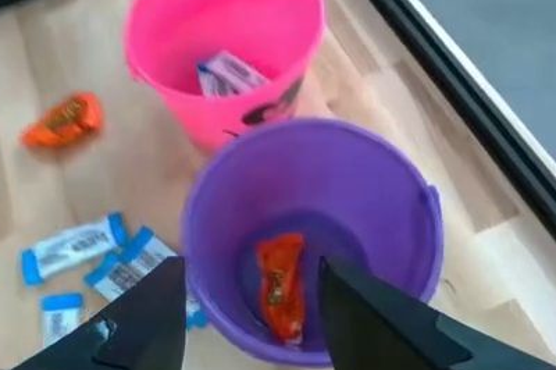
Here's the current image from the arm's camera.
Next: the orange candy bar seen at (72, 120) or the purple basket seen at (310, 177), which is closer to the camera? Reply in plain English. In the depth comparison of the orange candy bar seen at (72, 120) and the purple basket seen at (310, 177), the closer one is the purple basket.
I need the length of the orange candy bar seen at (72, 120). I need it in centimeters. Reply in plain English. Along its longest axis, the orange candy bar seen at (72, 120) measures 8.2 centimeters.
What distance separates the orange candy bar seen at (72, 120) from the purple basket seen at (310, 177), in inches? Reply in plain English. The direct distance between the orange candy bar seen at (72, 120) and the purple basket seen at (310, 177) works out to 9.4 inches.
